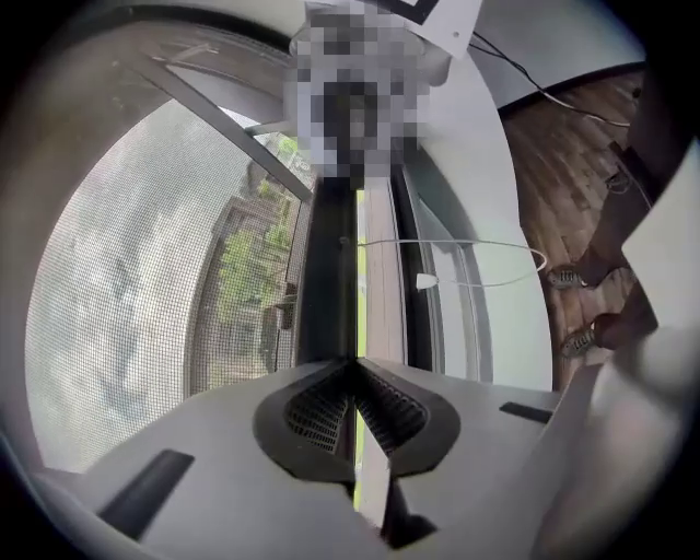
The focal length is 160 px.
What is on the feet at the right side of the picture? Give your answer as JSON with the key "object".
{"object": "sandals"}
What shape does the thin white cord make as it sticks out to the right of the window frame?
It makes a long, narrow loop with a rounded end.
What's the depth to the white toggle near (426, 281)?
18.6 centimeters
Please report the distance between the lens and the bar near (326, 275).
12.9 centimeters
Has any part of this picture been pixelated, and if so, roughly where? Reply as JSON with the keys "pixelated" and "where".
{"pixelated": true, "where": "top centre"}
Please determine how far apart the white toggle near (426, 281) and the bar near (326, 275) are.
12.4 centimeters
